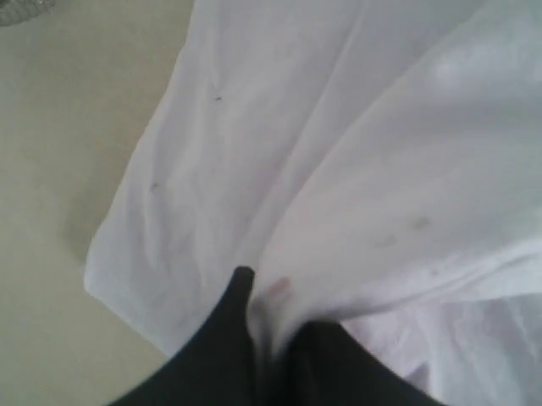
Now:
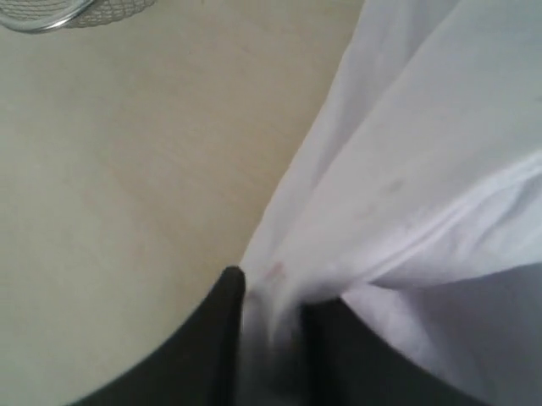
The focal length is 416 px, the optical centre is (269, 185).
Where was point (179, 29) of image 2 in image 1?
[71, 24]
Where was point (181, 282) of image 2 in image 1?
[73, 224]
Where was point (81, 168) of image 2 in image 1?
out of view
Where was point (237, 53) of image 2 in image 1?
[114, 44]
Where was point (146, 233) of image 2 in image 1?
[46, 189]
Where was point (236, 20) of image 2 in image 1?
[113, 18]
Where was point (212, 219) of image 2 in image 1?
[96, 173]
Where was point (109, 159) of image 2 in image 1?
[16, 131]
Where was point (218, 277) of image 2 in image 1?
on the gripper
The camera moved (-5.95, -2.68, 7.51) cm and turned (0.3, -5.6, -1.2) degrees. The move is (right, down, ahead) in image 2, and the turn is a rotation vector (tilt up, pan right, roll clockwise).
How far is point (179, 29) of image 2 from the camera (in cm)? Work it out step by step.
Same point in image 1: (71, 24)
Lens distortion: small
Corrected for the turn = (71, 24) rotated by (-0.3, 5.6, 1.2) degrees = (122, 29)
Parallax in x = 122 - 179 = -57 px
Pixels from centre = 122 - 269 = -147 px
Depth = (focal length * move right - pixels from centre * move ahead) / parallax = (416 * (-5.95) - (-147) * 7.51) / (-57) = (-2475.2 - (-1103.97)) / (-57) = -1371.23 / (-57) = 24.1 cm
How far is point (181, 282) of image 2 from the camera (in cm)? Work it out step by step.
Same point in image 1: (73, 224)
Lens distortion: small
Corrected for the turn = (73, 224) rotated by (-0.3, 5.6, 1.2) degrees = (120, 221)
Parallax in x = 120 - 181 = -61 px
Pixels from centre = 120 - 269 = -149 px
Depth = (focal length * move right - pixels from centre * move ahead) / parallax = (416 * (-5.95) - (-149) * 7.51) / (-61) = (-2475.2 - (-1118.99)) / (-61) = -1356.21 / (-61) = 22.2 cm
